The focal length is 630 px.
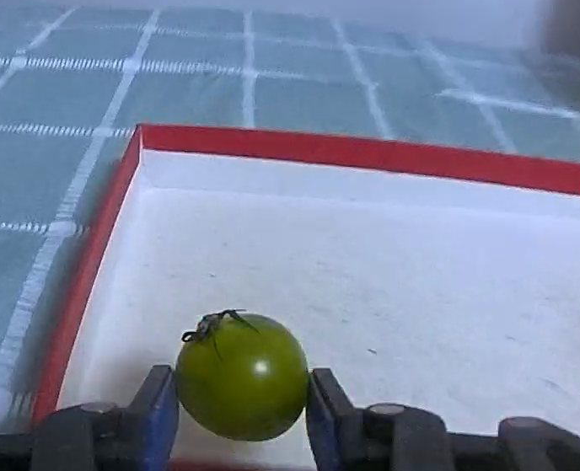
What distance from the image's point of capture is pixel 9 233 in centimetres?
27.2

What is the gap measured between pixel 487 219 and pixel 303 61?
0.791ft

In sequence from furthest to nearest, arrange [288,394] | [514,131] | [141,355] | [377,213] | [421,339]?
1. [514,131]
2. [377,213]
3. [421,339]
4. [141,355]
5. [288,394]

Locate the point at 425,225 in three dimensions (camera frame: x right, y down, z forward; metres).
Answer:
(0.068, -0.005, 0.314)

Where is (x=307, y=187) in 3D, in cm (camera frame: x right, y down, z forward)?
(0.9, -2.4, 31.8)

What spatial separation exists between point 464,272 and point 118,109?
0.241 meters

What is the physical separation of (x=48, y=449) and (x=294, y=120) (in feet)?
1.122

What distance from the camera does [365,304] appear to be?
0.261 metres

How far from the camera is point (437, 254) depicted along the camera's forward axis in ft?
0.971

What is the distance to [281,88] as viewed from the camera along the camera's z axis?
1.467ft

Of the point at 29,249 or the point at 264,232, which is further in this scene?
the point at 264,232

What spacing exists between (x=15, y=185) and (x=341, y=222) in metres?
0.169

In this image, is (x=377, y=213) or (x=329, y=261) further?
(x=377, y=213)

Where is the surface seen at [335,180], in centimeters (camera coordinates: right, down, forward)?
(2.3, -2.8, 31.8)

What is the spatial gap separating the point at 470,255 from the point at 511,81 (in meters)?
0.310

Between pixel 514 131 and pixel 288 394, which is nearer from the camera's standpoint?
pixel 288 394

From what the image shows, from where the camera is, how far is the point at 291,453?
19.7cm

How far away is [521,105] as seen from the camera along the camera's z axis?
49.3 centimetres

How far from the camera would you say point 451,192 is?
0.325 meters

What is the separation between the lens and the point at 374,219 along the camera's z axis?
0.314m

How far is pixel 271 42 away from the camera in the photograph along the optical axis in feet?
1.762

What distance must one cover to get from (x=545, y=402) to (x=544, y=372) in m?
0.016

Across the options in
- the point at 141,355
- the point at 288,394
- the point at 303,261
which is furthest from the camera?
the point at 303,261
